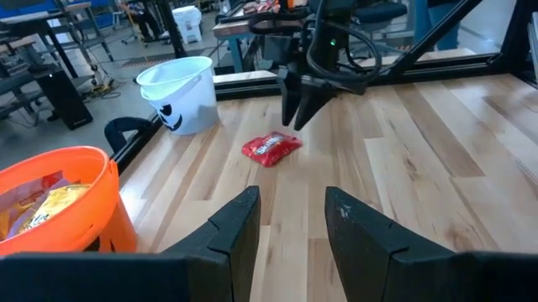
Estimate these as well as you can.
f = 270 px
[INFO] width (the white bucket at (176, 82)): 121 mm.
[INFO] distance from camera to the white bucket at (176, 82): 470 mm.
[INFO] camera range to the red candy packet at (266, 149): 436 mm.
